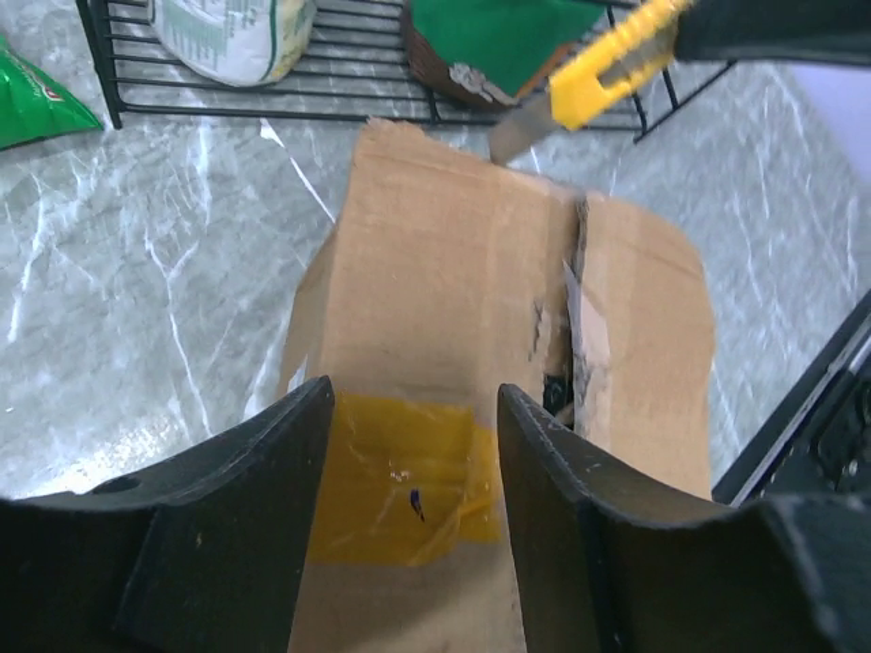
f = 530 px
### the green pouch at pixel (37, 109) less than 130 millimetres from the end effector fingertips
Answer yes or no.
No

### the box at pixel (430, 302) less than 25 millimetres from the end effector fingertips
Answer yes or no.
No

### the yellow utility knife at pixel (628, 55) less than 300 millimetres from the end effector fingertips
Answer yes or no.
Yes

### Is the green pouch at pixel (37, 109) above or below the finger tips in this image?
Above

